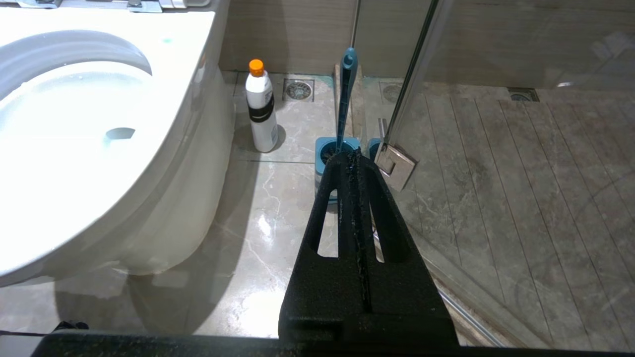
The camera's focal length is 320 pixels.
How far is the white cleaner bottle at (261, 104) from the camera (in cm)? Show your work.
Physical size ≈ 5.6 cm
Opposite edges: (248, 107), (273, 103)
Size in pixels = sqrt((273 - 248)^2 + (107 - 103)^2) = 25 px
Distance from the camera = focal length * physical size / size in pixels = 320 * 5.6 / 25 = 71.7 cm
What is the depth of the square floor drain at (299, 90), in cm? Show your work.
Physical size ≈ 8.6 cm
Opposite edges: (283, 89), (313, 91)
Size in pixels = sqrt((313 - 283)^2 + (91 - 89)^2) = 30 px
Distance from the camera = focal length * physical size / size in pixels = 320 * 8.6 / 30 = 91.7 cm
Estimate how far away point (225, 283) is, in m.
0.66
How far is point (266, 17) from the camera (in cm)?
81.4
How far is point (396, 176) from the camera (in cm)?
52.3
